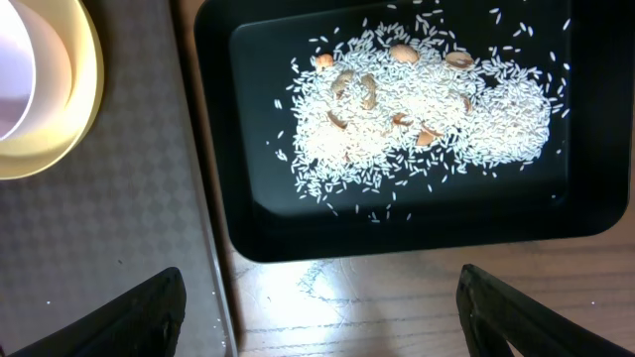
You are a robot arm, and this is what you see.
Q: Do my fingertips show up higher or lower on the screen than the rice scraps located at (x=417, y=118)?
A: lower
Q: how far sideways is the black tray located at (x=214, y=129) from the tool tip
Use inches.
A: 2.9 inches to the left
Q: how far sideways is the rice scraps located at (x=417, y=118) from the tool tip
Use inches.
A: 3.0 inches to the right
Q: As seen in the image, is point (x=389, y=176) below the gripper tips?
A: no
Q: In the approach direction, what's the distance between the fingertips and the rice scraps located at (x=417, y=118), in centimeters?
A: about 16.9 centimeters
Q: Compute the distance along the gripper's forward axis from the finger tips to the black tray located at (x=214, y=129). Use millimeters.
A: about 153 millimeters
